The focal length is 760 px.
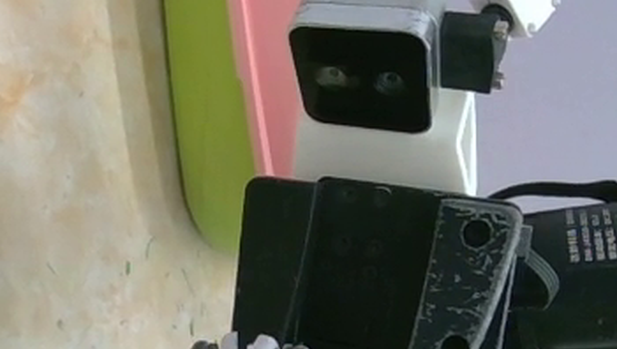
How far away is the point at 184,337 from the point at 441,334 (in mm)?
345

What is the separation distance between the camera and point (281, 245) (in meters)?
0.222

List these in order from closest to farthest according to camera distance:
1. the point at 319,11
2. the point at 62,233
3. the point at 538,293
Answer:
the point at 319,11 < the point at 538,293 < the point at 62,233

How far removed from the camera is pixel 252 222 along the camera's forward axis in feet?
0.743

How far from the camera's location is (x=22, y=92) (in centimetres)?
39.6

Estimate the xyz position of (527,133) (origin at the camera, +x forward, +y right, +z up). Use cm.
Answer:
(89.1, 24.6, 4.4)

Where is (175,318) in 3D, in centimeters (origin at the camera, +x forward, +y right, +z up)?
(51.1, -9.2, -9.9)

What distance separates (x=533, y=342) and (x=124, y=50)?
0.329 meters

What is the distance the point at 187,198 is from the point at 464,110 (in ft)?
1.118

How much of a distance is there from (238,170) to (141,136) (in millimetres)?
68

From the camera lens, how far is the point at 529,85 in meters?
0.889

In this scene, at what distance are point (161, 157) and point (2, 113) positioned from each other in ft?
0.516

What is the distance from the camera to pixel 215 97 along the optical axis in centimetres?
52.3

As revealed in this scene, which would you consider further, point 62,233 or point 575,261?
point 62,233

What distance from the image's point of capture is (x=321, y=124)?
9.63 inches

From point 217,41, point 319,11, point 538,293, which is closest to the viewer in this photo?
point 319,11

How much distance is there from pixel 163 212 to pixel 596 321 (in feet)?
1.026

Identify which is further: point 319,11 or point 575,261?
point 575,261

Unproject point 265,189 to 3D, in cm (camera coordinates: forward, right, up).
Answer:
(22.9, -1.3, -0.5)

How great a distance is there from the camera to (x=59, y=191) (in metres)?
0.412

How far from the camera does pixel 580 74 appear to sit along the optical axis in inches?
34.36

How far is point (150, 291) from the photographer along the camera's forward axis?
487 mm
